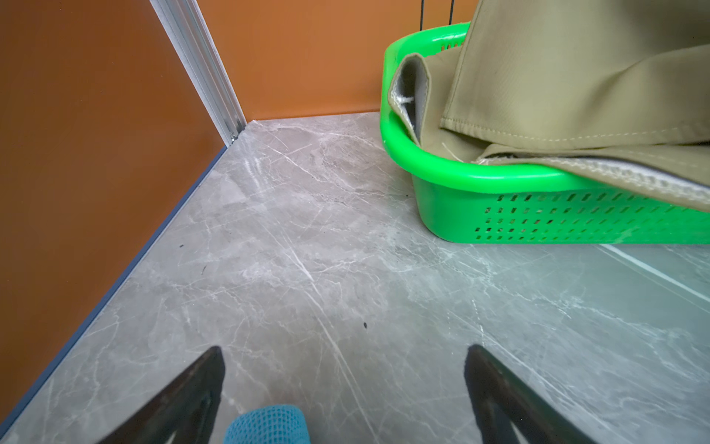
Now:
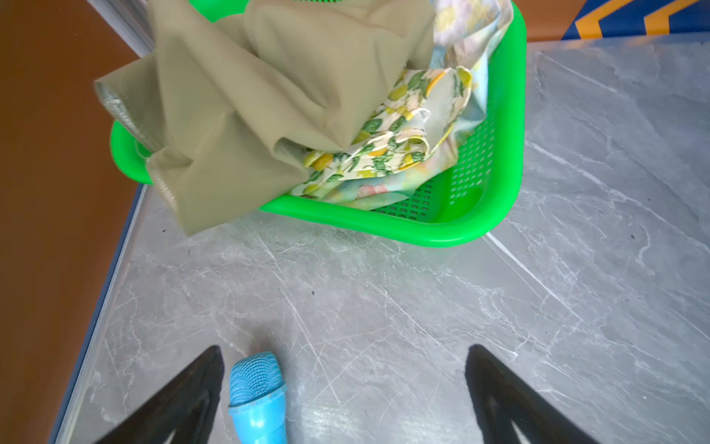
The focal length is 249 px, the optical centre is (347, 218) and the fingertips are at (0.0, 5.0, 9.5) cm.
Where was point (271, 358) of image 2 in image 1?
[296, 416]
